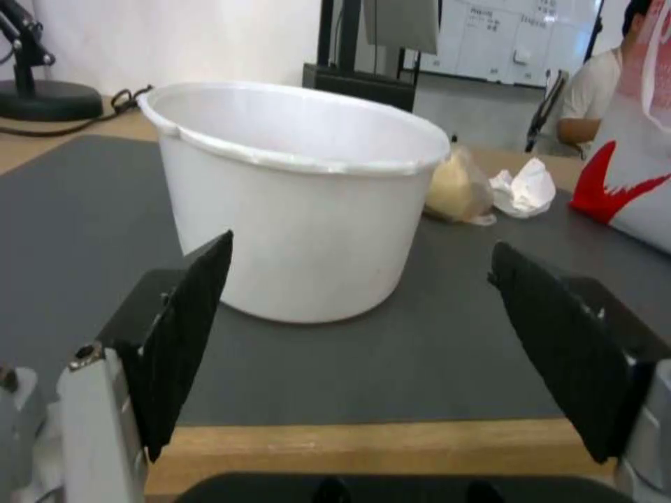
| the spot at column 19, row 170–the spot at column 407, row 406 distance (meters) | 0.414 |
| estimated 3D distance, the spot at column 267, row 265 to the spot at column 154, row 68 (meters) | 0.676 |
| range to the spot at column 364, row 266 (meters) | 0.212 |
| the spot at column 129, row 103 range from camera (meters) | 0.607 |
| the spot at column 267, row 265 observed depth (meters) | 0.197 |
